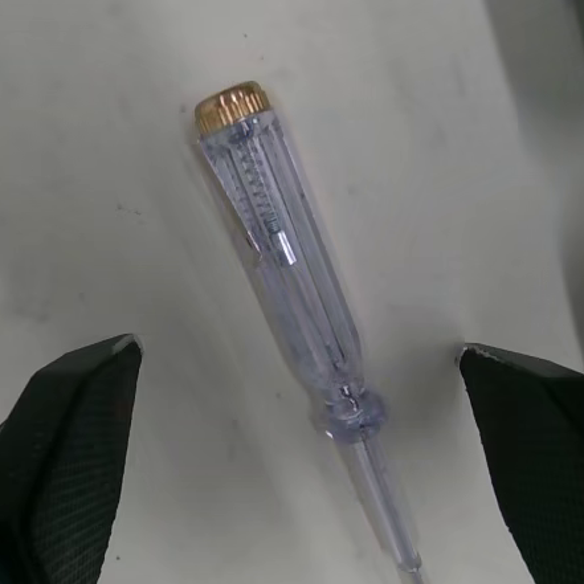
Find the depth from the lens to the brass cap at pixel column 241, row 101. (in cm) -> 8.7 cm
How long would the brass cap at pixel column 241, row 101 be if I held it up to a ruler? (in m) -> 0.013 m
